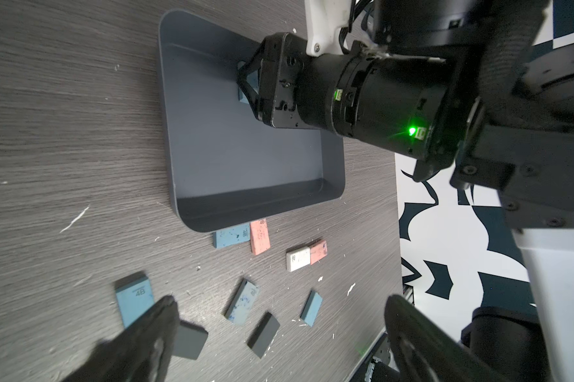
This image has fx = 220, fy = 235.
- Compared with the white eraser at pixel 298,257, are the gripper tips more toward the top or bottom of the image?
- Bottom
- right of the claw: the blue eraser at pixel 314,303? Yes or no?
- Yes
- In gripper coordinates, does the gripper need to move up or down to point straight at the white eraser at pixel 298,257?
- Down
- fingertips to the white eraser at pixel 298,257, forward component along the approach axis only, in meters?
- 0.187m
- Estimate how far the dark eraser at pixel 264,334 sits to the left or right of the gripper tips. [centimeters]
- Left 1.7cm
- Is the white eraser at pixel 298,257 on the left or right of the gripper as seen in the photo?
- Right
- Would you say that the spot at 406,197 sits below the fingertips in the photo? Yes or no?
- No
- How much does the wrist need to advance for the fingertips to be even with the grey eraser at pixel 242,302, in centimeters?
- 11.2cm
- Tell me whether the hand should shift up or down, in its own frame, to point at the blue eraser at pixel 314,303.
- Down
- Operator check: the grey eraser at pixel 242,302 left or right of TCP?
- Left
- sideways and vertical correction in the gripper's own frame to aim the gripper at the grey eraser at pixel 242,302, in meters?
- Left 0.041m; down 0.146m
